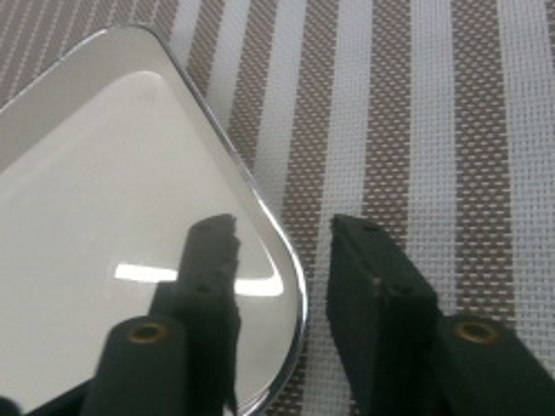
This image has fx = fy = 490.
Need the closer of the striped mat located at 478,119 and the white square ceramic plate located at 67,276 to the camera.
the striped mat
Need the closer of the point at 170,167 and the point at 112,368 to the camera.
the point at 112,368
Need the closer of the point at 402,334 and the point at 21,397 to the camera.
the point at 402,334
Need the closer of the point at 275,116 and the point at 544,325 to the camera.
the point at 544,325
Could you work out the distance between the point at 544,325 and the point at 402,334 (millimetres)?
approx. 48 mm
Estimate depth: the point at 475,50. (Unit: millimetres)
approx. 137 mm
